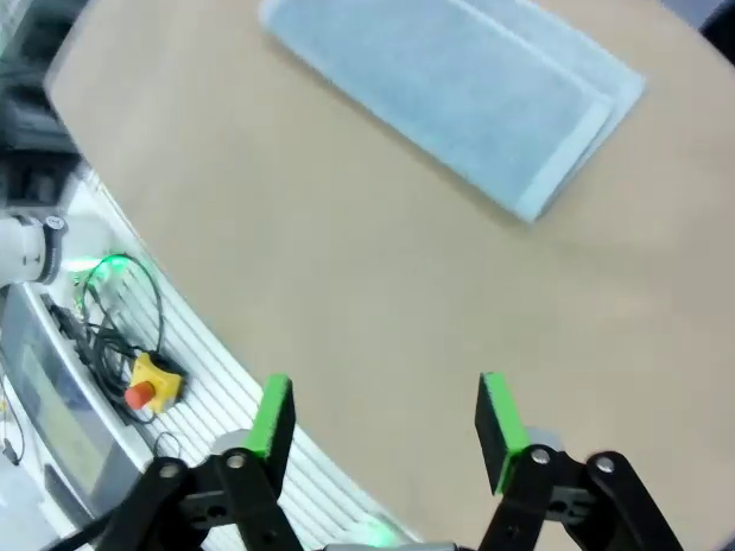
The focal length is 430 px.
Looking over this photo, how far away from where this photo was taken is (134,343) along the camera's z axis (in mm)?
720

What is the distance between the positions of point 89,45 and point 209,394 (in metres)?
0.628

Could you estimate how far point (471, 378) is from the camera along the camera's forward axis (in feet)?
1.253

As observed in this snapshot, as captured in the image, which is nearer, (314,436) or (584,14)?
(584,14)

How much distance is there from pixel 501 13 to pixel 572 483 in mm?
404

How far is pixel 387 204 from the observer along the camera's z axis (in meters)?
0.397

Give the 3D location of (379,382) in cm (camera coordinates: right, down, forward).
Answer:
(1.2, 10.5, 41.4)

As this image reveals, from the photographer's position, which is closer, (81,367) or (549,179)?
(549,179)

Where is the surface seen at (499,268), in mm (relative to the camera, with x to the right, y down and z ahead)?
(116, -6, 368)

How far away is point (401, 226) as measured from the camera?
0.394 metres

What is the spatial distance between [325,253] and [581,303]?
244 millimetres

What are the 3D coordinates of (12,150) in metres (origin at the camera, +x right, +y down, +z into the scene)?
(-1.568, -0.566, 1.377)

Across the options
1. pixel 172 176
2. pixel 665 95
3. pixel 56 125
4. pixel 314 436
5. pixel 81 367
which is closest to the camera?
pixel 665 95

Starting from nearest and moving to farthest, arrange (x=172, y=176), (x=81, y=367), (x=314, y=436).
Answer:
(x=314, y=436) < (x=172, y=176) < (x=81, y=367)

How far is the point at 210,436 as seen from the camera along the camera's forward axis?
679 mm

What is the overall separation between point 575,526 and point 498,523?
0.033 m

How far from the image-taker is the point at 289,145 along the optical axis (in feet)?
1.398

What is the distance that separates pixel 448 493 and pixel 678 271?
31.0cm

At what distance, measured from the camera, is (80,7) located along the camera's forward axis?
1155mm

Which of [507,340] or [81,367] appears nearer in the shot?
[507,340]

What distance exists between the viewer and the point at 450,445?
1.289ft

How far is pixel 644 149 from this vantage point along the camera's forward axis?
0.316 meters

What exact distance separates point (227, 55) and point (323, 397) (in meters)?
0.405
